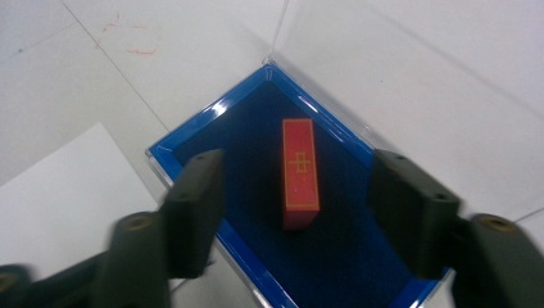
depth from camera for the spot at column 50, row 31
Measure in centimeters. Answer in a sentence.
Relative to the camera, the spot at column 50, row 31 sits at a depth of 19.6 cm.
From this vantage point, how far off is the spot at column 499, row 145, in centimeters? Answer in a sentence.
The distance between the lens and the spot at column 499, row 145 is 15.5 cm.
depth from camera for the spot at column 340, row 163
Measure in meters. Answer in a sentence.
The spot at column 340, row 163 appears at a camera distance of 0.135 m.
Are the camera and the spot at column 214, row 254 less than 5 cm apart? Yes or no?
No
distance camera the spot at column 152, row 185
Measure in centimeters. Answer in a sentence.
The distance between the lens and the spot at column 152, row 185 is 14.9 cm.
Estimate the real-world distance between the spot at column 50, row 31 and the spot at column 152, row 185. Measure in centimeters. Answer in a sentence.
As the crow flies, the spot at column 50, row 31 to the spot at column 152, row 185 is 14.7 cm.
